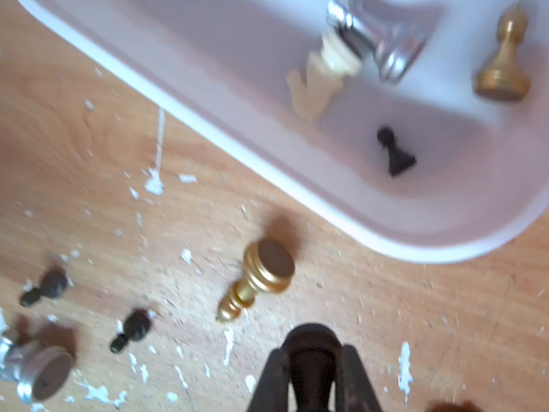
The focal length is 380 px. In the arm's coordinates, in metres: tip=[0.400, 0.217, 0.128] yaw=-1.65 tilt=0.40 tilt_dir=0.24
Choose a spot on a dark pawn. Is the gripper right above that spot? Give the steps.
Dark pawn: at (311, 387)
Going straight down, the gripper lands at: (316, 368)
Offset right in the picture ≈ 0.000 m
Offset up in the picture ≈ 0.002 m
Picture right, in the arm's axes = (cos(yaw), sin(yaw)) = (cos(-1.65), sin(-1.65)) = (-0.079, -0.997)
Picture up, in the arm's axes = (-sin(yaw), cos(yaw)) = (0.997, -0.079)
Move = offset right * picture right + offset up * picture up = 0.000 * (-0.079, -0.997) + 0.002 * (0.997, -0.079) = (0.002, 0.000) m
Goal = tip + move = (0.400, 0.217) + (0.002, 0.000) = (0.402, 0.217) m
Length of the move = sqrt(0.002^2 + 0.000^2) = 0.002 m
Lined up (within 0.02 m)? 0.002 < 0.02, so yes
